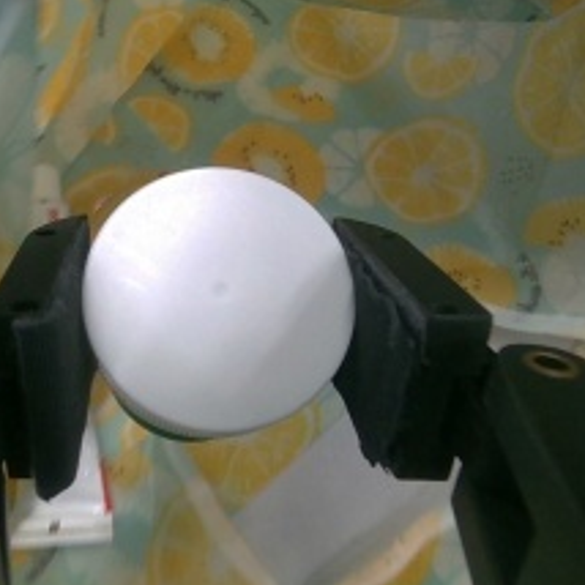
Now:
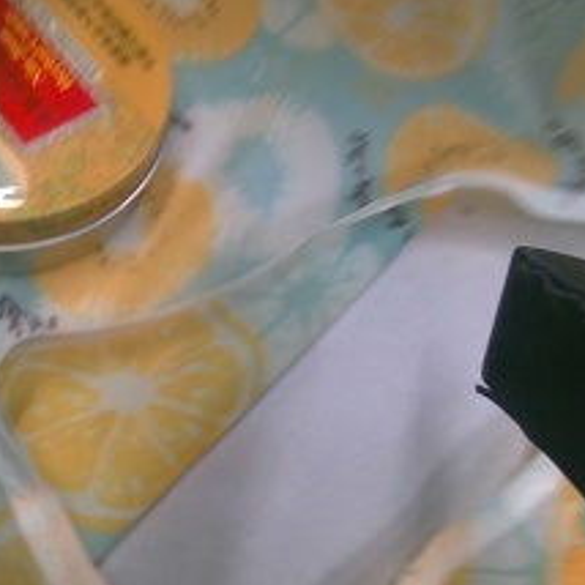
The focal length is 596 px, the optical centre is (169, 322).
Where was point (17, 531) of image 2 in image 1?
[188, 500]
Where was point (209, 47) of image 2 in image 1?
hidden
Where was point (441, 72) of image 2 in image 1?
[449, 219]
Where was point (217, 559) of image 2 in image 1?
[292, 524]
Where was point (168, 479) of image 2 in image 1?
[265, 479]
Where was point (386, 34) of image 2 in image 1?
[412, 192]
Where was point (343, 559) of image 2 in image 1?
[364, 528]
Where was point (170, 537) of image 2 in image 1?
[266, 510]
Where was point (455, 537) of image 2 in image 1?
[433, 521]
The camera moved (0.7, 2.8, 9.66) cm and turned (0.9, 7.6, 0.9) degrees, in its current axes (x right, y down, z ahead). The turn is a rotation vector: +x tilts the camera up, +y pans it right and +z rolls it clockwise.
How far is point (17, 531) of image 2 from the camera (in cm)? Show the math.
Same point in image 1: (188, 500)
Lens distortion: small
Corrected for the turn = (188, 500) rotated by (-0.9, -7.6, -0.9) degrees = (112, 511)
Parallax in x = 112 − 17 = 95 px
Pixels from centre = 112 − 169 = -57 px
Depth = (focal length × move right − pixels from centre × move ahead) / parallax = (596 × 0.7 − (-57) × 9.66) / 95 = (417.2 − (-550.62)) / 95 = 967.82 / 95 = 10.2 cm
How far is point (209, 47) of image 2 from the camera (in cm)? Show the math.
Same point in image 1: hidden, so can't triangulate
Estimated depth ≈ 15.6 cm
